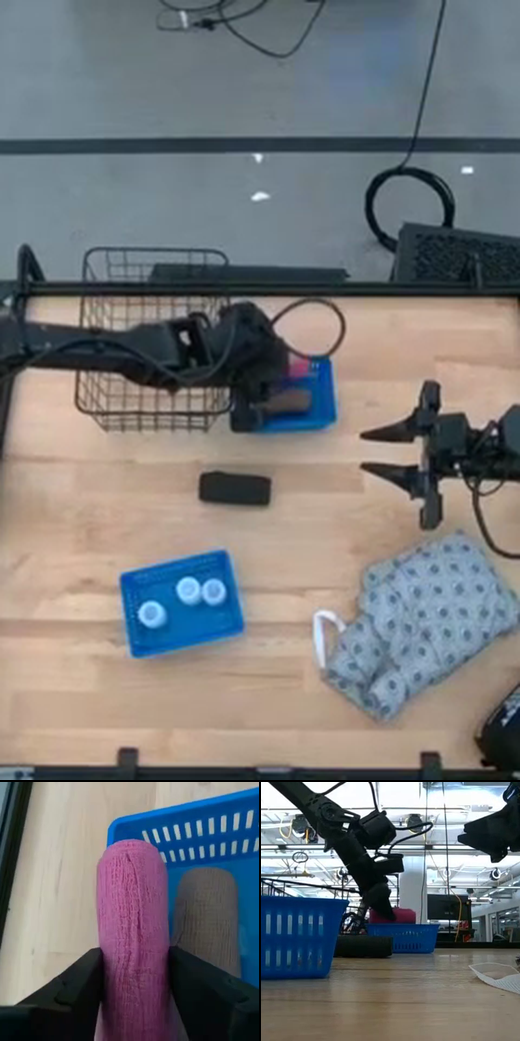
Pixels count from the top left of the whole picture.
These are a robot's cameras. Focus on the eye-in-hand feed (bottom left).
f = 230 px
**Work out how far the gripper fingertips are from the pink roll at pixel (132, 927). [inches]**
Around 0.8 in to the pink roll at pixel (132, 927).

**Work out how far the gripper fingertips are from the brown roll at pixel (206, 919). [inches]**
Around 1.9 in to the brown roll at pixel (206, 919).

